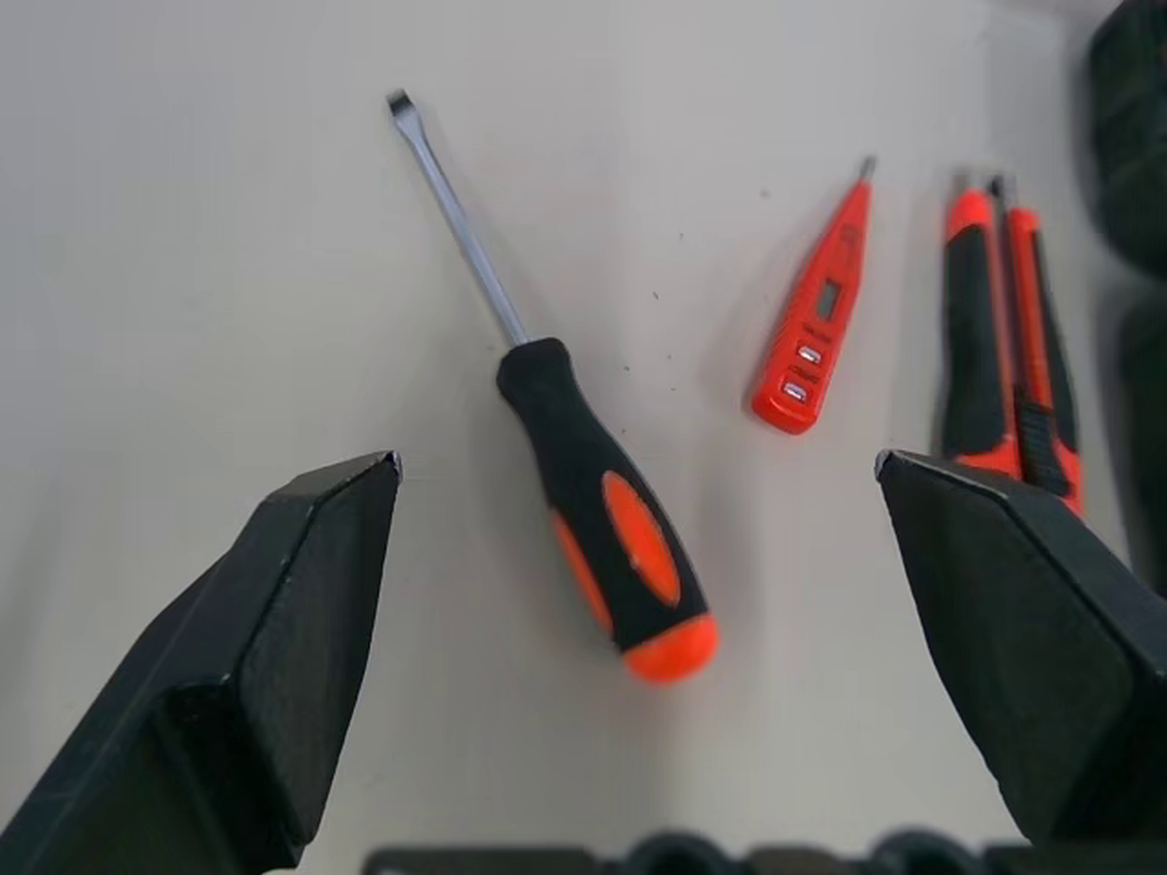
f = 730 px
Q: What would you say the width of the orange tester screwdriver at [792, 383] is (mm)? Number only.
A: 16
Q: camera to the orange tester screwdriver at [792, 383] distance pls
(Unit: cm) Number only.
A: 18.6
